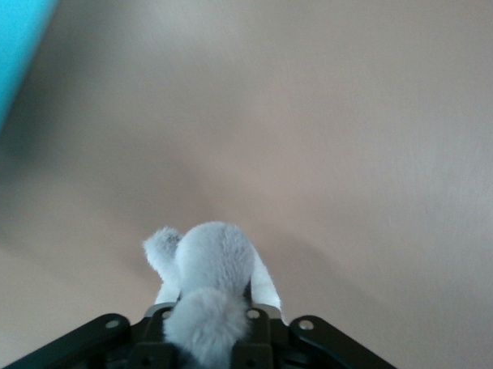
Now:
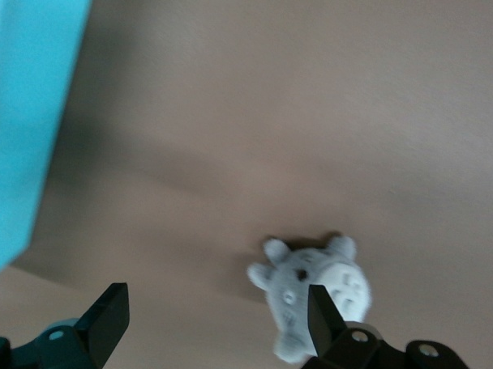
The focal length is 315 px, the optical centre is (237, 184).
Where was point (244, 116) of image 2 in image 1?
[222, 88]
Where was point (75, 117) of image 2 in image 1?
[44, 57]
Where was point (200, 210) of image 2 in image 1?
[153, 192]
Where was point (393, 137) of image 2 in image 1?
[399, 150]
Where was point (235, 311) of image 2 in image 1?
hidden
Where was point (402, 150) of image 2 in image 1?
[409, 168]
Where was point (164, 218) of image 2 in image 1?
[112, 192]
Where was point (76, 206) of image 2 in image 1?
[26, 157]
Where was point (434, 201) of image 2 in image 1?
[441, 245]
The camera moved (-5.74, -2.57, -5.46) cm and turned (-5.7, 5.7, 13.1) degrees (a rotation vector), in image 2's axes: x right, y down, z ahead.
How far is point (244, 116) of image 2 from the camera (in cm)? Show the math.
Same point in image 1: (222, 88)
Lens distortion: small
Corrected for the turn = (222, 88) rotated by (5.7, -5.7, -13.1) degrees = (163, 61)
Parallax in x = 163 - 244 = -81 px
Pixels from centre = 163 - 237 = -74 px
Depth = (focal length * move right - pixels from centre * move ahead) / parallax = (315 * (-5.74) - (-74) * (-5.46)) / (-81) = (-1808.1 - 404.04) / (-81) = -2212.14 / (-81) = 27.3 cm
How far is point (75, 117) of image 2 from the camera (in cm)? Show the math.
Same point in image 1: (44, 57)
Lens distortion: small
Corrected for the turn = (44, 57) rotated by (5.7, -5.7, -13.1) degrees = (-43, 65)
Parallax in x = -43 - 75 = -118 px
Pixels from centre = -43 - 237 = -280 px
Depth = (focal length * move right - pixels from centre * move ahead) / parallax = (315 * (-5.74) - (-280) * (-5.46)) / (-118) = (-1808.1 - 1528.8) / (-118) = -3336.9 / (-118) = 28.3 cm
